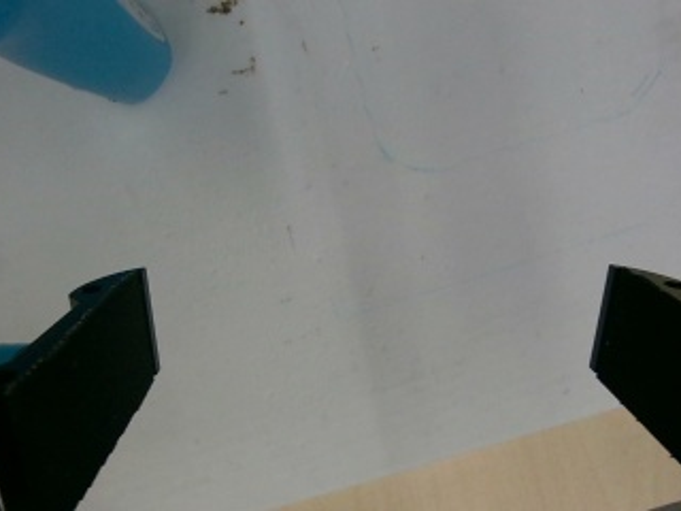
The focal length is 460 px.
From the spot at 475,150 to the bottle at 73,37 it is 21 centimeters.
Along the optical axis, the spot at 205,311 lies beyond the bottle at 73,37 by 14 centimeters.
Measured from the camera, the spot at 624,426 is 34 centimeters away.
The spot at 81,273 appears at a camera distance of 27 centimeters.
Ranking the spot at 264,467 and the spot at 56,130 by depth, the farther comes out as the spot at 264,467.
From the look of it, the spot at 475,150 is 28 centimeters from the camera.
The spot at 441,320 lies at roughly 30 centimeters from the camera.
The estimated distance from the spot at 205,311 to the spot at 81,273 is 8 centimeters.
